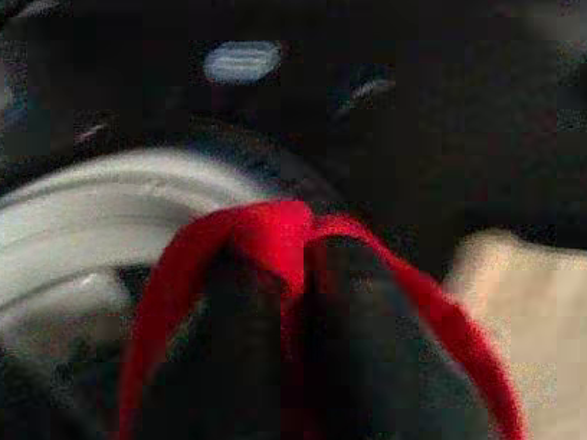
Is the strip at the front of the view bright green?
No, the strip at the front is red.

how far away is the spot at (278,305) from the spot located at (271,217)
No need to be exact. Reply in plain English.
16 mm

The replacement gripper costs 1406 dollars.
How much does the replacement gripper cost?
1406 dollars

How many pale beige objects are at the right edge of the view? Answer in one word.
One

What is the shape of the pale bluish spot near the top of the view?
It is roughly oval.

